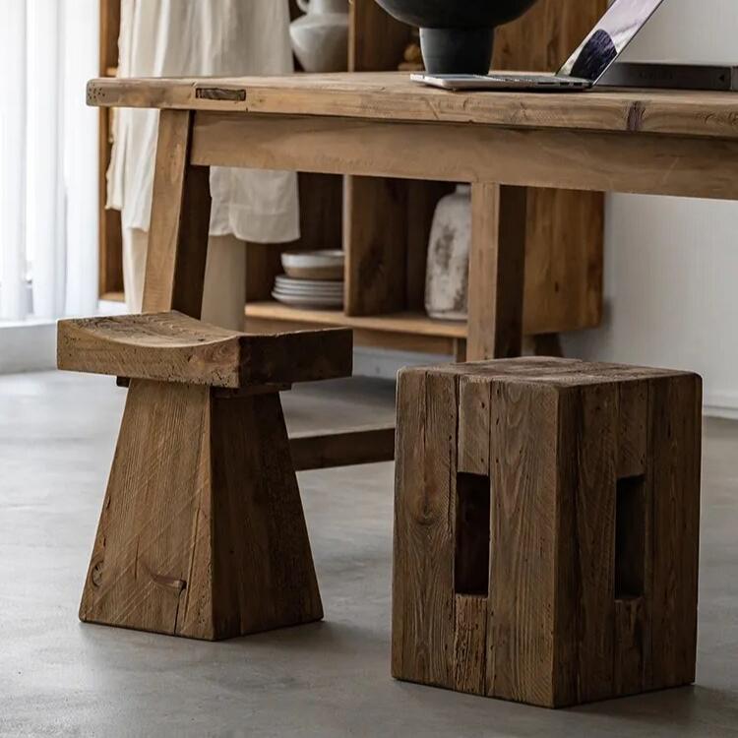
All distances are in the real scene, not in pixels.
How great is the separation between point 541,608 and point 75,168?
4.71 metres

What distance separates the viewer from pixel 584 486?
123 inches

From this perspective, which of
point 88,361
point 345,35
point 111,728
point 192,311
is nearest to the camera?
point 111,728

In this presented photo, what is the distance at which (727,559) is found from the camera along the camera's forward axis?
4.39 metres

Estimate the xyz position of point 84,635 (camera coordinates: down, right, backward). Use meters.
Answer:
(0.36, -0.39, -3.61)

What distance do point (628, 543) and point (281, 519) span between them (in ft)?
1.95

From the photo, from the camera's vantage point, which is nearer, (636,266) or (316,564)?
(316,564)

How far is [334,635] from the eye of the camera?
3.65 m

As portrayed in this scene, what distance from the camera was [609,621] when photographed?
10.4 feet

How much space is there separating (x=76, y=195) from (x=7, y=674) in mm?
4374

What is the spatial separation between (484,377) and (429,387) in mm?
84

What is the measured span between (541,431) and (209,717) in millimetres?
516

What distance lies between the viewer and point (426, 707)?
3.15 m

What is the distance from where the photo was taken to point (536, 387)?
121 inches

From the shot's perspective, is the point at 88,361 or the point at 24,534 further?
the point at 24,534

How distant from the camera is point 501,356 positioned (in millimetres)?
4907

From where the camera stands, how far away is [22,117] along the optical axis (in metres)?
7.29

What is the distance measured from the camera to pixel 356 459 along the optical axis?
475 centimetres

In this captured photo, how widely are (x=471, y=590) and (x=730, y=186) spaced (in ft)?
1.96

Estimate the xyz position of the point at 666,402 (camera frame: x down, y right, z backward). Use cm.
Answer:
(4, 37, -323)

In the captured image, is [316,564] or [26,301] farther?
[26,301]

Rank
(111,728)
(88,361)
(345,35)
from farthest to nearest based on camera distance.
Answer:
(345,35) → (88,361) → (111,728)

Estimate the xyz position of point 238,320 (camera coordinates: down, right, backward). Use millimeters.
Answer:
(-123, -329, -6625)
